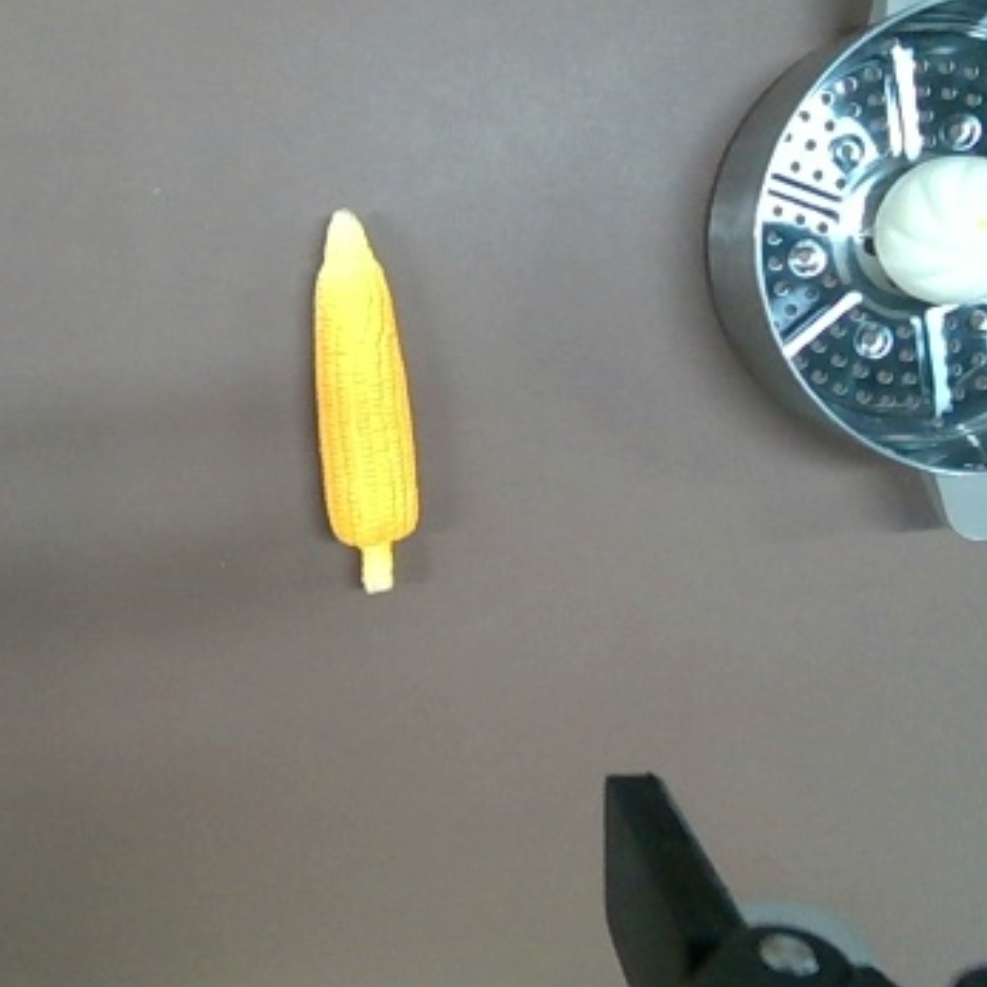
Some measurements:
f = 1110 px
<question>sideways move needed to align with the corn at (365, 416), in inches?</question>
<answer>right by 0.8</answer>
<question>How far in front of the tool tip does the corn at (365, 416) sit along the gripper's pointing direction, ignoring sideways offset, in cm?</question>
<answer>41.6</answer>
